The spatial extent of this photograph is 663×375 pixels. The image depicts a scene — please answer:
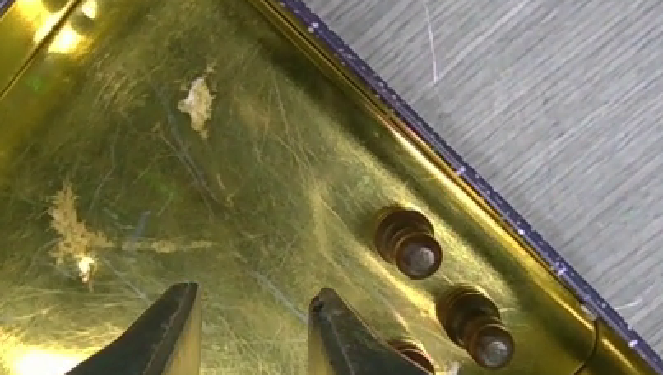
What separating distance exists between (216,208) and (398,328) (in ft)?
0.202

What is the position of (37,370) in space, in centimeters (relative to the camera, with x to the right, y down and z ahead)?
(-8.5, 5.3, 19.7)

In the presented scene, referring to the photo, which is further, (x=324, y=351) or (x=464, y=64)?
(x=464, y=64)

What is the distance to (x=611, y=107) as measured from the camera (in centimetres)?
19.7

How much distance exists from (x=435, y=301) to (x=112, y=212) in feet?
0.305

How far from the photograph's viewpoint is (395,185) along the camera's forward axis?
195mm

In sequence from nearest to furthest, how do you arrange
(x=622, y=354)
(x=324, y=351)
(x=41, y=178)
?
(x=324, y=351) < (x=41, y=178) < (x=622, y=354)

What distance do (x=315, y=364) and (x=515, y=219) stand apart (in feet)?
0.303

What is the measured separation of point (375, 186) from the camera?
0.195 metres

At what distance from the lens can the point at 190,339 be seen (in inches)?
4.77

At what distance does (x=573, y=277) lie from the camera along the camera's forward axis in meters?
0.204

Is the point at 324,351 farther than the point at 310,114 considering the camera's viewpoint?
No

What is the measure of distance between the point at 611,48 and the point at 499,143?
0.123ft

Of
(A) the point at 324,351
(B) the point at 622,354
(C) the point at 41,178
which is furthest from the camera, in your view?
(B) the point at 622,354

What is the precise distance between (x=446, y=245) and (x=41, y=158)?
0.372 feet

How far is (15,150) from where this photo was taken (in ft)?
0.612

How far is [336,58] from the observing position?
189 mm

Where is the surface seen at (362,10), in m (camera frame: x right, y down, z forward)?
(0.008, -0.046, 0.189)

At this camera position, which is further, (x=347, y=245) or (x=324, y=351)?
(x=347, y=245)

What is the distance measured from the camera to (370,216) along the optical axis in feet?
0.645

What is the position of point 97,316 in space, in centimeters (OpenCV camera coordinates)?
(-6.6, 3.7, 19.6)

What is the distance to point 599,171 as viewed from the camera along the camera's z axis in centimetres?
20.0
